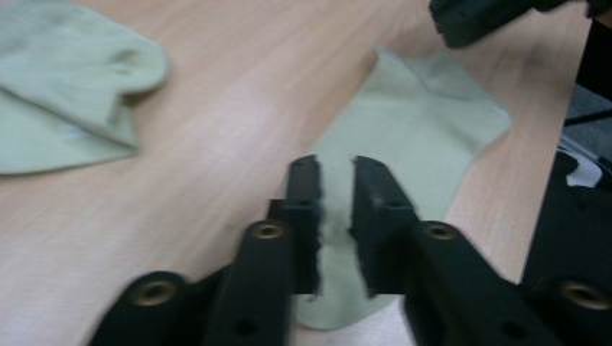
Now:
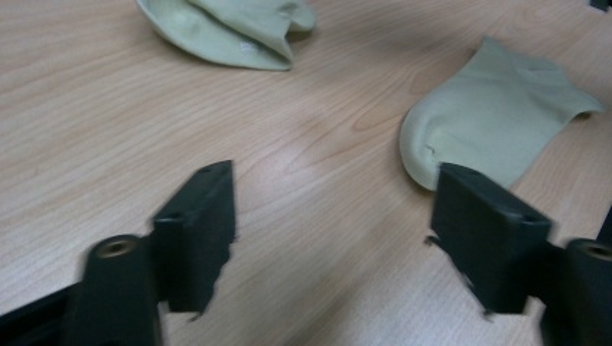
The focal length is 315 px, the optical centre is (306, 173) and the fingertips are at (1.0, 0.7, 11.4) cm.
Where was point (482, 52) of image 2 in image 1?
[379, 68]
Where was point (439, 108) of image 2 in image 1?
[332, 160]
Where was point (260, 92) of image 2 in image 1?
[95, 204]
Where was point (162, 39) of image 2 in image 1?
out of view
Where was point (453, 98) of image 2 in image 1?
[348, 143]
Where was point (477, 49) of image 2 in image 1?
[373, 63]
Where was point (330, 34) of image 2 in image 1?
[193, 75]
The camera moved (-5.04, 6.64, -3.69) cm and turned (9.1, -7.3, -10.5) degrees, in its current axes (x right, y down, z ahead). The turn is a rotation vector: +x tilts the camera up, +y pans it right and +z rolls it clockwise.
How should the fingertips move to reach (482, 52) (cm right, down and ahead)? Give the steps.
Same point in image 1: (379, 68)
Lens distortion: small
Without the rotation = (379, 68) rotated by (-9.1, 7.3, 10.5) degrees = (433, 136)
Disparity in y = 136 − 52 = 84 px
Pixels from centre = 136 − 173 = -37 px
Depth = (focal length × move down − pixels from centre × move ahead) ÷ disparity = (315 × 6.64 − (-37) × (-3.69)) ÷ 84 = (2091.6 − 136.53) ÷ 84 = 1955.07 ÷ 84 = 23.3 cm
Right of the camera ≈ 13.3 cm
Down from the camera ≈ -9.0 cm
Offset = (right, down, depth) − fingertips = (13.3, -9.0, 23.3) − (1.0, 0.7, 11.4) = (12.3, -9.7, 11.9) cm
Between the fingers? no
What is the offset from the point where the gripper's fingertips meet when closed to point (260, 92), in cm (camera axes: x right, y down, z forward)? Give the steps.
Same point in image 1: (95, 204)
Lens distortion: small
Without the rotation = (95, 204) rotated by (-9.1, 7.3, 10.5) degrees = (139, 217)
Disparity in y = 217 − 92 = 125 px
Pixels from centre = 217 − 173 = 44 px
Depth = (focal length × move down − pixels from centre × move ahead) ÷ disparity = (315 × 6.64 − 44 × (-3.69)) ÷ 125 = (2091.6 − (-162.36)) ÷ 125 = 2253.96 ÷ 125 = 18.0 cm
Right of the camera = (x − centre x) × depth ÷ focal length = (260 − 306) × 18.0 ÷ 315 = -2.6 cm
Down from the camera = (y − centre y) × depth ÷ focal length = (92 − 173) × 18.0 ÷ 315 = -4.6 cm
Offset = (right, down, depth) − fingertips = (-2.6, -4.6, 18.0) − (1.0, 0.7, 11.4) = (-3.6, -5.3, 6.6) cm
Between the fingers? no
